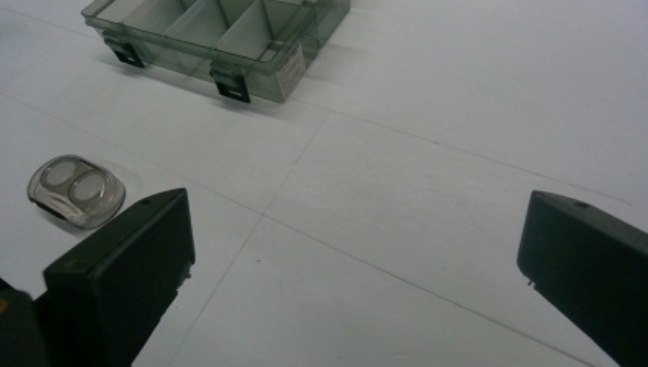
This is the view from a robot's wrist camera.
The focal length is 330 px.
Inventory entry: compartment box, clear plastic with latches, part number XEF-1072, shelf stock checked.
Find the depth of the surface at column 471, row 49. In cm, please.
26.1
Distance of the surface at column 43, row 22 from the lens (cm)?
36.1
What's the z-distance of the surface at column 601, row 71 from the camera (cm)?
23.6
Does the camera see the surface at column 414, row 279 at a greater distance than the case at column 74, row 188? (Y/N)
N
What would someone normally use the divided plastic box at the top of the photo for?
It is used for storing and sorting small items in separate compartments.
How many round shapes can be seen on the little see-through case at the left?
Two
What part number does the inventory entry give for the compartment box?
XEF-1072
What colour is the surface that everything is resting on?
White or light grey
